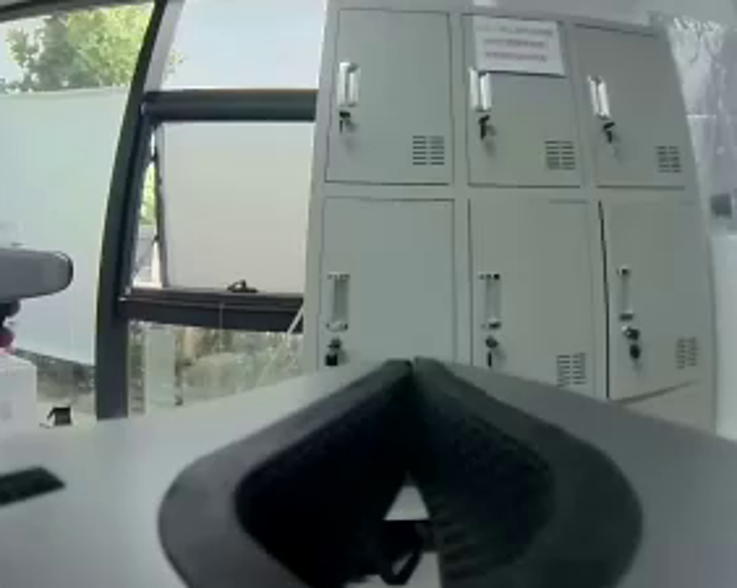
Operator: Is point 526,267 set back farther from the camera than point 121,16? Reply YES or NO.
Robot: NO
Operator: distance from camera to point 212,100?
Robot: about 1.44 meters
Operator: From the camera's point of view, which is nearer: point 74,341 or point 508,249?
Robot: point 508,249
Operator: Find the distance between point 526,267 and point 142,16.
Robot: about 2.07 meters
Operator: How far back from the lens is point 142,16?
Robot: about 1.51 meters
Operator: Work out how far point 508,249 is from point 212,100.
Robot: about 1.34 meters
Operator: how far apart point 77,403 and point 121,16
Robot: about 1.84 meters
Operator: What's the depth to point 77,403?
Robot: about 1.63 meters
